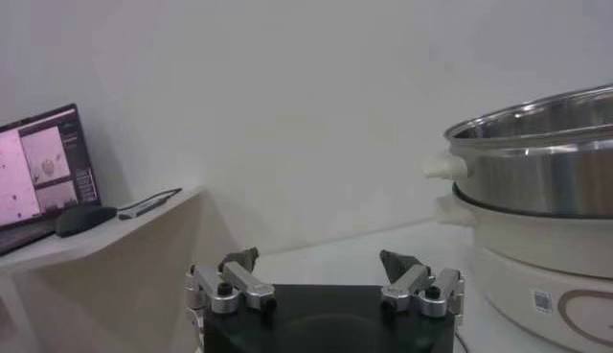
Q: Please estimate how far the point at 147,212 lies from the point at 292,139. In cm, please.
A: About 32.6 centimetres.
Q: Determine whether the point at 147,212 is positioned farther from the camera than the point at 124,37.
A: No.
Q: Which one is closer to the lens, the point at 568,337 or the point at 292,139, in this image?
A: The point at 568,337.
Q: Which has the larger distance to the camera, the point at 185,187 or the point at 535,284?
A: The point at 185,187.
